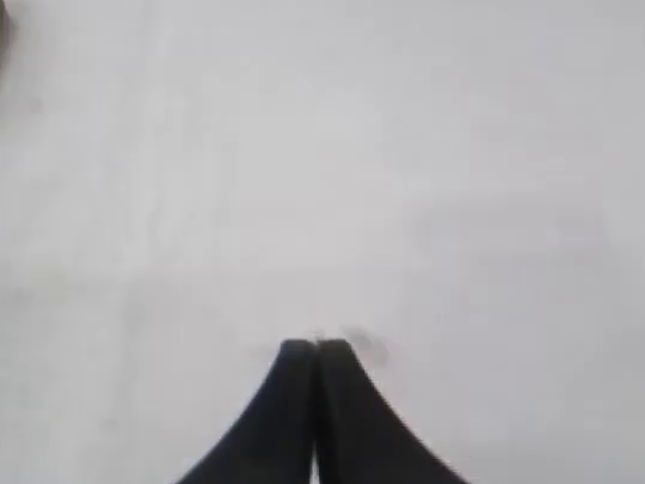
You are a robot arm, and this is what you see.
Question: I'd like the distance from the camera to pixel 186,446. Answer in mm.
Answer: 251 millimeters

Question: what depth is pixel 38,261 at
Answer in mm.
Answer: 309 millimeters

Question: Do you think pixel 422,173 or pixel 604,310 is closer to the camera?
Answer: pixel 604,310

Question: which is deeper pixel 134,188 or pixel 116,85
Answer: pixel 116,85

Question: How far into the scene is pixel 124,453, counting from the camera? Answer in mm.
Answer: 249 millimeters

